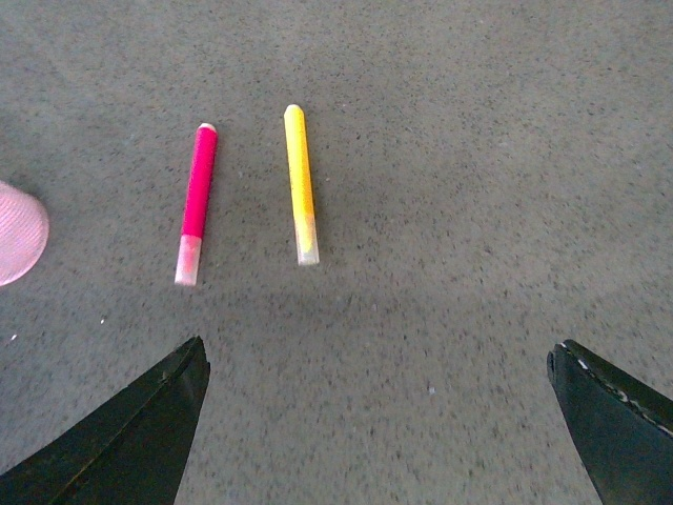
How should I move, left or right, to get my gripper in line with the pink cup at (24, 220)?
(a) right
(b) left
(b)
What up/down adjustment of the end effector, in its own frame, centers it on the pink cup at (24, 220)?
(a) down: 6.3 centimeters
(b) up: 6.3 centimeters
(a)
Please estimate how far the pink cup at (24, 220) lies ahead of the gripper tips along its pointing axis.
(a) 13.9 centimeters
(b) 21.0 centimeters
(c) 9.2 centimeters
(b)
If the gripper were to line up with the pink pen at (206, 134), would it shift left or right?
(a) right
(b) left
(b)
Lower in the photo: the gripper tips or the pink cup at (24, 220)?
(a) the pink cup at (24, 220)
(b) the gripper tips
(b)
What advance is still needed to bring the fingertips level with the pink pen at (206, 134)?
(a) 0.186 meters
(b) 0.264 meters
(b)
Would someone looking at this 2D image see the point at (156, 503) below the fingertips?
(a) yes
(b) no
(a)
